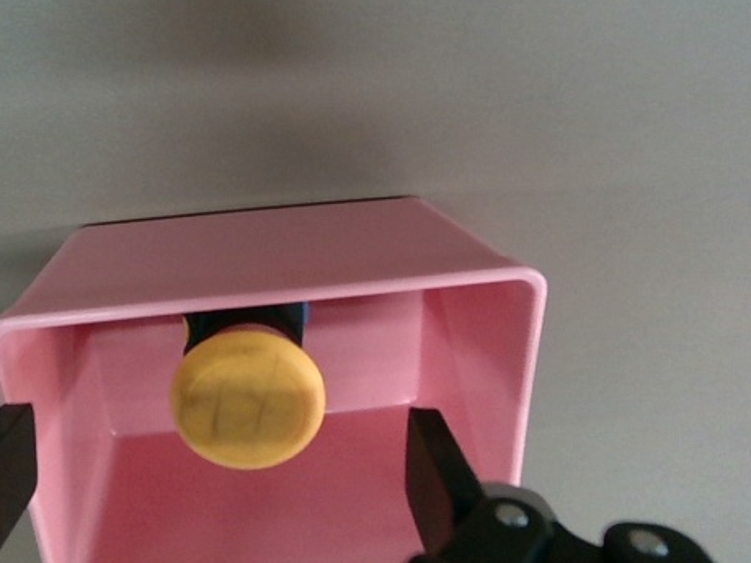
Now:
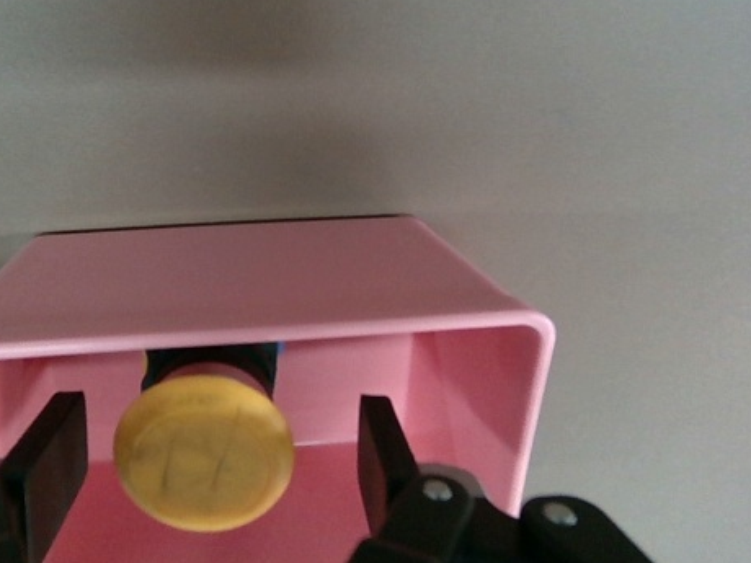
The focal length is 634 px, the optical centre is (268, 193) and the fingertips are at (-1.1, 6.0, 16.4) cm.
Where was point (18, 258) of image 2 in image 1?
[70, 245]
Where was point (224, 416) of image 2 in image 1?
[265, 364]
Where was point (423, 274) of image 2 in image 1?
[428, 243]
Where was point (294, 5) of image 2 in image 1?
[304, 12]
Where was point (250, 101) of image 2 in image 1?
[267, 99]
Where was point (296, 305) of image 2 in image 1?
[320, 271]
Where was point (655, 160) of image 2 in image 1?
[636, 138]
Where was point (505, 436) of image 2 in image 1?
[506, 382]
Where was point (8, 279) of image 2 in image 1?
[64, 261]
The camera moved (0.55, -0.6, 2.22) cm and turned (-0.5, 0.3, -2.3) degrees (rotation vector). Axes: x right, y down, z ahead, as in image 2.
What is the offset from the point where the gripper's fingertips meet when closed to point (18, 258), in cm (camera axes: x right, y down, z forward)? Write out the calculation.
Match in image 1: (70, 245)
Lens distortion: small
With the camera's turn undone = (70, 245) rotated by (0.5, -0.3, 2.3) degrees = (65, 231)
Shift in x = 65 − 18 = 47 px
Pixels from centre = 65 − 268 = -203 px
Depth = (focal length × move right − pixels from centre × move ahead) ÷ shift = (634 × 0.55 − (-203) × 2.22) ÷ 47 = (348.7 − (-450.66)) ÷ 47 = 799.36 ÷ 47 = 17.0 cm
Right of the camera = (x − centre x) × depth ÷ focal length = (18 − 268) × 17.0 ÷ 634 = -6.7 cm
Down from the camera = (y − centre y) × depth ÷ focal length = (258 − 193) × 17.0 ÷ 634 = 1.7 cm
Offset = (right, down, depth) − fingertips = (-6.7, 1.7, 17.0) − (-1.1, 6.0, 16.4) = (-5.6, -4.3, 0.6) cm
Is that point where the fingertips would close? no
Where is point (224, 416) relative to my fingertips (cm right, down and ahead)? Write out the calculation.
Match in image 1: (265, 364)
Lens distortion: small
With the camera's turn undone = (265, 364) rotated by (0.5, -0.3, 2.3) degrees = (255, 358)
Shift in y = 358 − 416 = -58 px
Pixels from centre = 358 − 193 = 165 px
Depth = (focal length × move down − pixels from centre × move ahead) ÷ shift = (634 × (-0.6) − 165 × 2.22) ÷ (-58) = (-380.4 − 366.3) ÷ (-58) = -746.7 ÷ (-58) = 12.9 cm
Right of the camera = (x − centre x) × depth ÷ focal length = (224 − 268) × 12.9 ÷ 634 = -0.9 cm
Down from the camera = (y − centre y) × depth ÷ focal length = (416 − 193) × 12.9 ÷ 634 = 4.5 cm
Offset = (right, down, depth) − fingertips = (-0.9, 4.5, 12.9) − (-1.1, 6.0, 16.4) = (0.2, -1.5, -3.5) cm
Is that point where the fingertips would close? maybe
